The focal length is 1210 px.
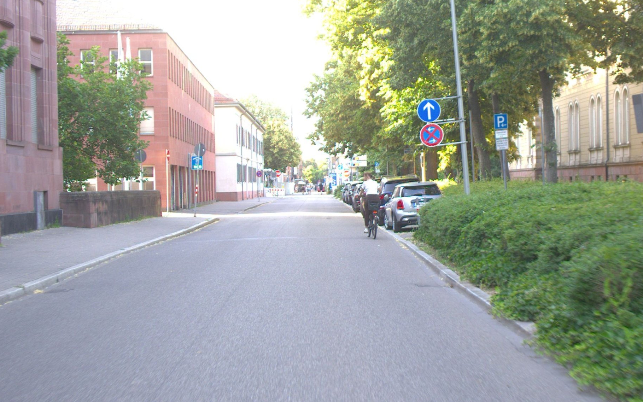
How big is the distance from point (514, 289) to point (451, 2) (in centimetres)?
2330

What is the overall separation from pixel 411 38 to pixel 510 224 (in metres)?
24.0

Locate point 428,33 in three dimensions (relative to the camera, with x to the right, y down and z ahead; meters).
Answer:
(3.47, -5.38, 39.12)

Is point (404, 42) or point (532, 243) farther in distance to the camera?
point (404, 42)

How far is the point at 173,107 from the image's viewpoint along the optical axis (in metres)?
63.0

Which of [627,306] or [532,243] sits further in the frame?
[532,243]

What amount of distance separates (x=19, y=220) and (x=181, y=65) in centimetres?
3477

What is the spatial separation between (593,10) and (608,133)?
45.7 metres

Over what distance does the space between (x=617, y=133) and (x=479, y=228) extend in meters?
58.1

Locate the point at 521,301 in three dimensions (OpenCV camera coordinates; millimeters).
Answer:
(2223, 1110, 13475)

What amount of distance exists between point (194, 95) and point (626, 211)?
57.2 metres

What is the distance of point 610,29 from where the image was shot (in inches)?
1347

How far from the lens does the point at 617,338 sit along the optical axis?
29.7ft

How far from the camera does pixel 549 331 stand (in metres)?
11.1

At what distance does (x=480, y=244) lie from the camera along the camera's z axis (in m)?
19.5

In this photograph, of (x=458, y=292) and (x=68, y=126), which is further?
(x=68, y=126)

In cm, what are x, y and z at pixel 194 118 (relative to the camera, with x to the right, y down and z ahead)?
(-755, -486, 7194)

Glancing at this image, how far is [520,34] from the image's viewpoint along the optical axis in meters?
30.6

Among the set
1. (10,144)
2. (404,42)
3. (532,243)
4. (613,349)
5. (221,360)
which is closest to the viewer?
(613,349)

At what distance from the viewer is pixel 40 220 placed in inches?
1296

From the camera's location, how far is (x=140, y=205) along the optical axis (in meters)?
45.0

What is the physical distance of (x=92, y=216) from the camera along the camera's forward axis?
37.4 meters

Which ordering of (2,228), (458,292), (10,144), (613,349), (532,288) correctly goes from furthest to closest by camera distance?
(10,144) > (2,228) > (458,292) > (532,288) > (613,349)
